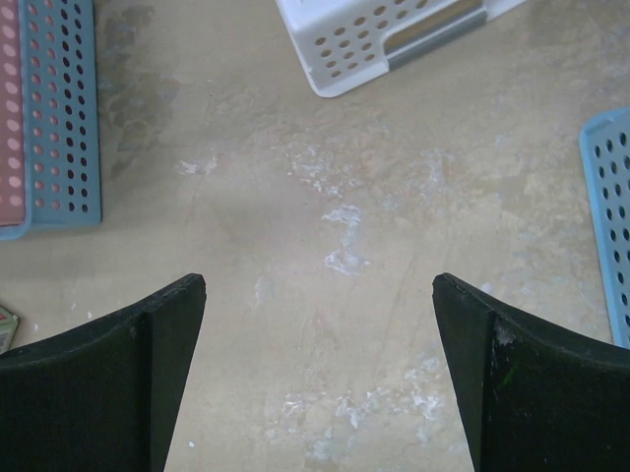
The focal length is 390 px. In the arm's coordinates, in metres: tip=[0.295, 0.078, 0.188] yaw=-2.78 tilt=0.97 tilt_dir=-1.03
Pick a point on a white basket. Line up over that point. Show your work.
White basket: pixel (348, 41)
Where the gripper would land: (377, 271)
Offset right in the image ≈ -0.010 m
Offset up in the image ≈ 0.166 m
Image right, in the arm's axes = (cos(yaw), sin(yaw)) = (cos(-2.78), sin(-2.78)) = (-0.935, -0.354)
Image up, in the arm's axes = (-sin(yaw), cos(yaw)) = (0.354, -0.935)
Move = offset right * image right + offset up * image up = -0.010 * (-0.935, -0.354) + 0.166 * (0.354, -0.935) = (0.068, -0.152) m
Target = tip + move = (0.295, 0.078) + (0.068, -0.152) = (0.363, -0.074) m
Length of the move = sqrt(0.068^2 + (-0.152)^2) = 0.167 m
Lined up to begin with (within 0.02 m)? 0.167 >= 0.02, so no
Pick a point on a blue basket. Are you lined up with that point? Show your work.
Blue basket: pixel (604, 138)
Where the gripper would land: (377, 271)
Offset right in the image ≈ 0.158 m
Offset up in the image ≈ 0.089 m
Image right, in the arm's axes = (cos(yaw), sin(yaw)) = (cos(-2.78), sin(-2.78)) = (-0.935, -0.354)
Image up, in the arm's axes = (-sin(yaw), cos(yaw)) = (0.354, -0.935)
Move = offset right * image right + offset up * image up = 0.158 * (-0.935, -0.354) + 0.089 * (0.354, -0.935) = (-0.116, -0.139) m
Target = tip + move = (0.295, 0.078) + (-0.116, -0.139) = (0.179, -0.061) m
Length of the move = sqrt((-0.116)^2 + (-0.139)^2) = 0.181 m
Lined up (within 0.02 m)? 0.181 >= 0.02, so no
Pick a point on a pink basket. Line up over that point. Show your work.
Pink basket: pixel (12, 120)
Where the gripper would land: (377, 271)
Offset right in the image ≈ -0.270 m
Offset up in the image ≈ 0.122 m
Image right, in the arm's axes = (cos(yaw), sin(yaw)) = (cos(-2.78), sin(-2.78)) = (-0.935, -0.354)
Image up, in the arm's axes = (-sin(yaw), cos(yaw)) = (0.354, -0.935)
Move = offset right * image right + offset up * image up = -0.270 * (-0.935, -0.354) + 0.122 * (0.354, -0.935) = (0.296, -0.018) m
Target = tip + move = (0.295, 0.078) + (0.296, -0.018) = (0.591, 0.060) m
Length of the move = sqrt(0.296^2 + (-0.018)^2) = 0.297 m
Lined up to begin with (within 0.02 m)? 0.297 >= 0.02, so no
